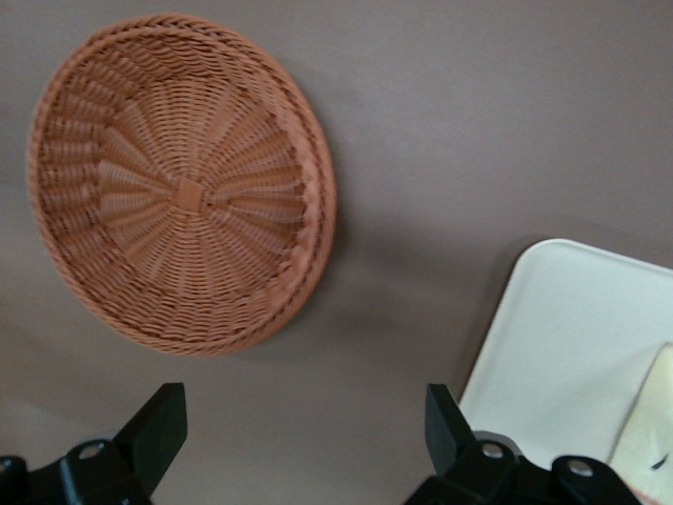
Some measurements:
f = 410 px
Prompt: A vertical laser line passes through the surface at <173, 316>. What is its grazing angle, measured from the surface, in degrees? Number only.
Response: 35

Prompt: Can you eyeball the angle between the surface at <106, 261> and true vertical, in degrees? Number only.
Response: 36

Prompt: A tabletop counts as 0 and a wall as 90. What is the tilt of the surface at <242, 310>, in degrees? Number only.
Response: 58

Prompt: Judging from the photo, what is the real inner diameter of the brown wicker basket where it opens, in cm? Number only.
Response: 27.2

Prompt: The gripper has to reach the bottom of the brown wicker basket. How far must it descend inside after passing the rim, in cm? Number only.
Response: 4.4

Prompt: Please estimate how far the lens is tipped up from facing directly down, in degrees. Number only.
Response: 16

